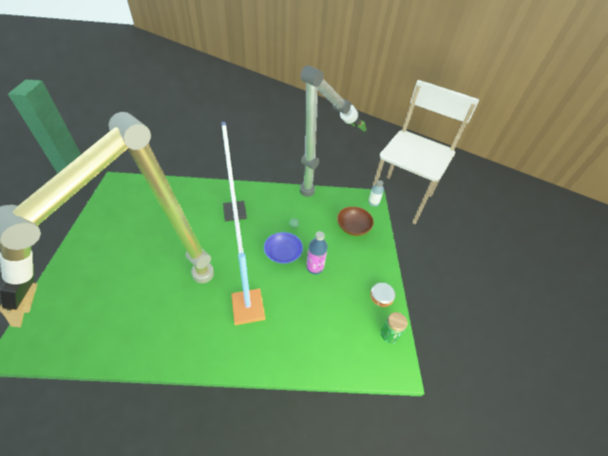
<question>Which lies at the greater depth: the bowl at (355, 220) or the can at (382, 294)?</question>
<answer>bowl</answer>
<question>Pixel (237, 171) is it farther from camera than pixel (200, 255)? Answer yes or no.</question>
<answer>Yes</answer>
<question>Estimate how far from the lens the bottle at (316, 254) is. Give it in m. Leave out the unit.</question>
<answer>1.2</answer>
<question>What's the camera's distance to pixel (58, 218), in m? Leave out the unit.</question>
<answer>2.4</answer>
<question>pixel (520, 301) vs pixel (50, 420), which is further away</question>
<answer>pixel (520, 301)</answer>
